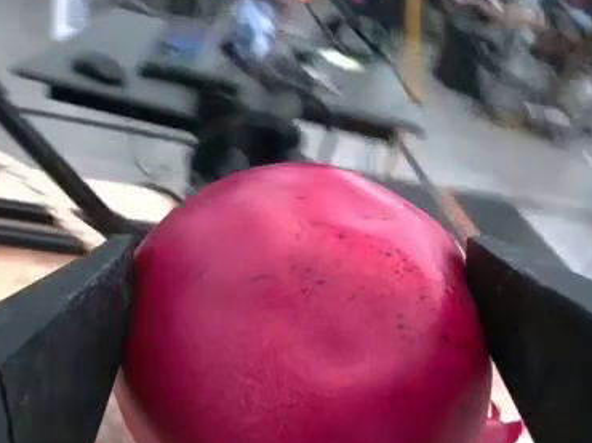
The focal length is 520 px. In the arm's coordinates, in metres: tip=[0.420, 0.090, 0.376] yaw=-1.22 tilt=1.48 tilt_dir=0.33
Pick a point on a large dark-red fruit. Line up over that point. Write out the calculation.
Large dark-red fruit: pixel (306, 347)
Where the gripper would land: (308, 254)
Gap right in the picture ~ -0.003 m
Gap up in the picture ~ -0.028 m
Picture right, in the arm's axes = (cos(yaw), sin(yaw)) = (cos(-1.22), sin(-1.22)) = (0.344, -0.939)
Picture up, in the arm's axes = (-sin(yaw), cos(yaw)) = (0.939, 0.344)
Move = gap right * picture right + gap up * picture up = -0.003 * (0.344, -0.939) + (-0.028) * (0.939, 0.344) = (-0.027, -0.007) m
Goal = tip + move = (0.420, 0.090) + (-0.027, -0.007) = (0.393, 0.083) m
Distance to move = sqrt((-0.027)**2 + (-0.007)**2) = 0.028 m
Lined up before moving (within 0.02 m)? 0.028 >= 0.02, so no
